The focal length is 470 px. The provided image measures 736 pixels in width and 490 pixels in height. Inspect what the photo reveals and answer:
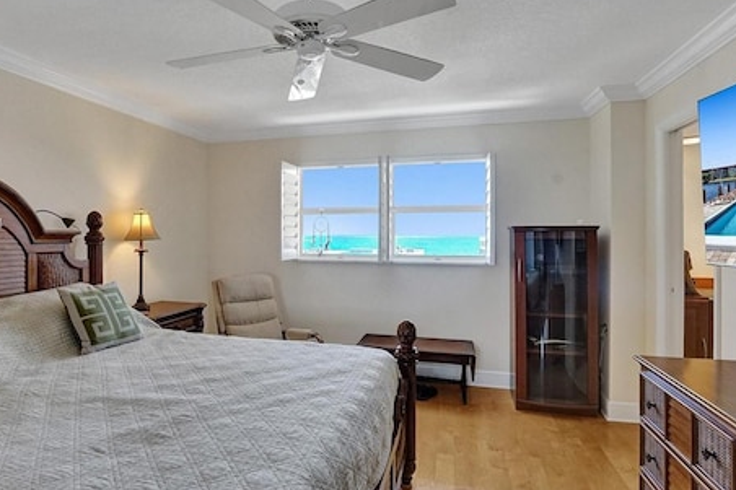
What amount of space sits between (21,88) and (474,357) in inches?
150

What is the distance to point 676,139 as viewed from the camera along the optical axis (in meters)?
3.34

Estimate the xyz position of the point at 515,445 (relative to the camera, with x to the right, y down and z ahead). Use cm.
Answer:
(94, 130, 326)

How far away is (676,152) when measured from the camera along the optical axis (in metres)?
3.35

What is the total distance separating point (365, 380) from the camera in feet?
6.73

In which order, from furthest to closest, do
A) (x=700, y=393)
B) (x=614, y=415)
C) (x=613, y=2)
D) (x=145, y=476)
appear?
(x=614, y=415) → (x=613, y=2) → (x=700, y=393) → (x=145, y=476)

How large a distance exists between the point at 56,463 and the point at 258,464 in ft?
1.81

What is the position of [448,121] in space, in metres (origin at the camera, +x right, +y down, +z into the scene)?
(0.71, -1.12, 4.33)

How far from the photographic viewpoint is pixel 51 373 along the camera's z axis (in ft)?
6.40

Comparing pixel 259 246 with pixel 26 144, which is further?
pixel 259 246

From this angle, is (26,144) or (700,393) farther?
(26,144)

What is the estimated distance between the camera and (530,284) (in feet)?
12.9

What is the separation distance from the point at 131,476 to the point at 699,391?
1917 millimetres

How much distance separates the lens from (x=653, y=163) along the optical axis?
346cm

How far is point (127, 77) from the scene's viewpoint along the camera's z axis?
9.85 feet

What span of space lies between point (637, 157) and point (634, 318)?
117cm

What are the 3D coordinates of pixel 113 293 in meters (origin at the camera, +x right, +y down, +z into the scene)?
(-1.50, 0.29, 2.63)

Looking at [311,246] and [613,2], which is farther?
[311,246]

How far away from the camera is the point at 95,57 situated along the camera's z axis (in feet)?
8.65

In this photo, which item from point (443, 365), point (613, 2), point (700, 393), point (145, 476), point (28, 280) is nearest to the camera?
point (145, 476)

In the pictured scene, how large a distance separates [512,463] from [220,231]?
11.0ft

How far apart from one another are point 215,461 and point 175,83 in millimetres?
2748

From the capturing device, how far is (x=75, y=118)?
3.08 m
